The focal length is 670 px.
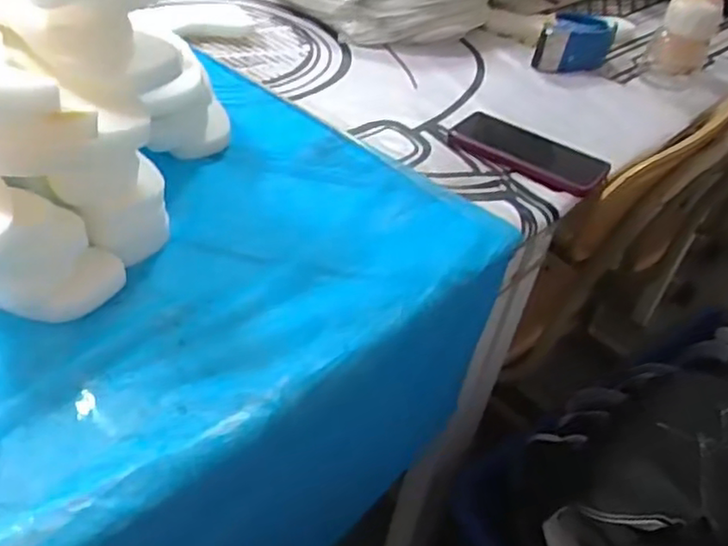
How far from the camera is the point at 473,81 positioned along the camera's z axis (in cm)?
84.6

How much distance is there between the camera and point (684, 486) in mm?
610

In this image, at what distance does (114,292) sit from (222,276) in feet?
0.268

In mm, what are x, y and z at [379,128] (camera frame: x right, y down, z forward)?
(16, -156, 725)

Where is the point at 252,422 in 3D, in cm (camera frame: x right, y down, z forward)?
(-7.1, 9.5, 42.1)

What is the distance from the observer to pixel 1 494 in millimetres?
354

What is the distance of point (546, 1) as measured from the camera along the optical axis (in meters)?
1.142

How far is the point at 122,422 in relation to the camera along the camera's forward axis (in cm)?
40.2

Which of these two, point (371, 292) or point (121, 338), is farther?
point (371, 292)

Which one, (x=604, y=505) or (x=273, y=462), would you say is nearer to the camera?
(x=273, y=462)

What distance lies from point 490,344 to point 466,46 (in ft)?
1.412

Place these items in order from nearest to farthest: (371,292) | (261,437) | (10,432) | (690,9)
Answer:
(10,432)
(261,437)
(371,292)
(690,9)

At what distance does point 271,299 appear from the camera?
1.653ft

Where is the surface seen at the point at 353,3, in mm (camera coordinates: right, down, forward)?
(-14, -358, 888)

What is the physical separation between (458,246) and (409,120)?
223 mm

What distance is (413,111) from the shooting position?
76.3cm

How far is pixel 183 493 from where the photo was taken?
39.4 centimetres

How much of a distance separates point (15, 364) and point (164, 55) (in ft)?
0.822

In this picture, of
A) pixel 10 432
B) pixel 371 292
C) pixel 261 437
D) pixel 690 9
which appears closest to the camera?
pixel 10 432

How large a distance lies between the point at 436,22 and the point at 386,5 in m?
0.072

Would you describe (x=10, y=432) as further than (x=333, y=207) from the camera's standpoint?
No

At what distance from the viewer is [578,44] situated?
2.924ft

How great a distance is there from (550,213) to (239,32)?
0.467 m
